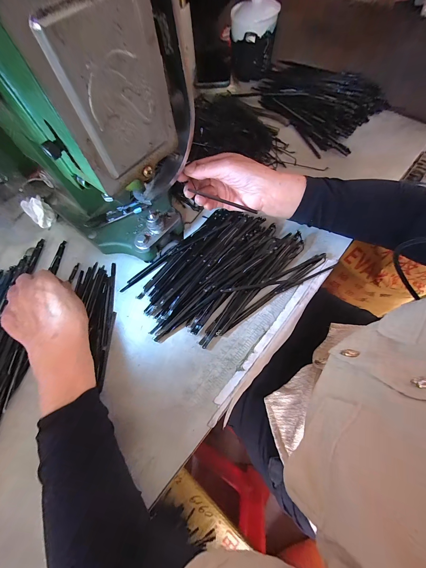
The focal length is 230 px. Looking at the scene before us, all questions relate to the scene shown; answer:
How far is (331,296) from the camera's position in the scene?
1.680ft

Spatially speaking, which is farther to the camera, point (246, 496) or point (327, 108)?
point (246, 496)

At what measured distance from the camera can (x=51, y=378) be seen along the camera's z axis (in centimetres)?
21.8

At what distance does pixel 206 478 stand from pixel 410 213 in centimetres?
81.5

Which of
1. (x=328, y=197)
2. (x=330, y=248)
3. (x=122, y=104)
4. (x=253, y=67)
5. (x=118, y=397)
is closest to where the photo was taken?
(x=122, y=104)

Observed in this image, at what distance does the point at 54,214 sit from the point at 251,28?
0.497 m

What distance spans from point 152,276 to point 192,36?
48.7 centimetres

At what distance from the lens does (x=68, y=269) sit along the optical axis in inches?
13.79

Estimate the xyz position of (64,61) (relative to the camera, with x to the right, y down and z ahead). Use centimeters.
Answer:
(-8.2, -12.3, 12.8)

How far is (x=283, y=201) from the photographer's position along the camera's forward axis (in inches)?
11.93

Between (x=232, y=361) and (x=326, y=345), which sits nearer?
(x=232, y=361)

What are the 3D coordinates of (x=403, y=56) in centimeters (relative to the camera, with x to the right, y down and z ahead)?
(31.8, -37.9, 38.5)

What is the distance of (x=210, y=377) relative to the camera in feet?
0.917

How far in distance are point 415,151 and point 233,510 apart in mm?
937

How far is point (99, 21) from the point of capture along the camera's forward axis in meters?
0.128

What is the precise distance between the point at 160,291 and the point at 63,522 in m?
0.226

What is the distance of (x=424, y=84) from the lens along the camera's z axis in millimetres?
404

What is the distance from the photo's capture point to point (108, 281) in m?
0.340

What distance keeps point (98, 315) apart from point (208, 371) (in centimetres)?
16.5

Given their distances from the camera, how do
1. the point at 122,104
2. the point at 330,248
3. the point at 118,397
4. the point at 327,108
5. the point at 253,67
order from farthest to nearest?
the point at 253,67 > the point at 327,108 > the point at 330,248 > the point at 118,397 > the point at 122,104

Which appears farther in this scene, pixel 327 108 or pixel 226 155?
pixel 327 108

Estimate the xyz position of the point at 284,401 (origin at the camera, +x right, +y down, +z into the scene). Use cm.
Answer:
(11.2, 18.2, 35.8)

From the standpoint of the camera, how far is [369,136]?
429 millimetres
